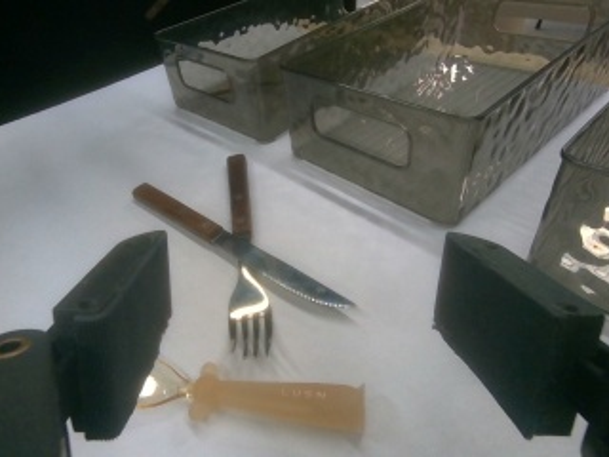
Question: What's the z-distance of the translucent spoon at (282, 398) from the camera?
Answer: 18.2 cm

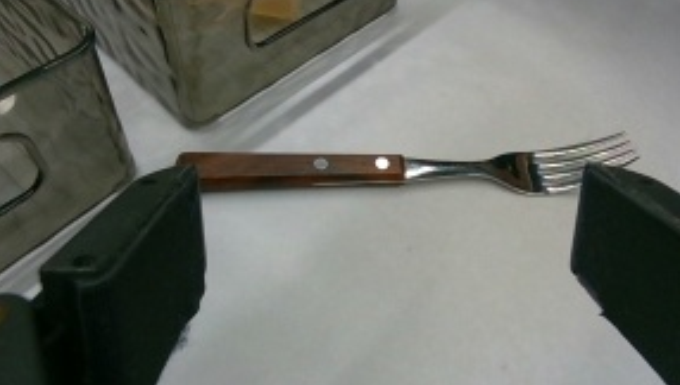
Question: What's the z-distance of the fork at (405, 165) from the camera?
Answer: 23.1 cm

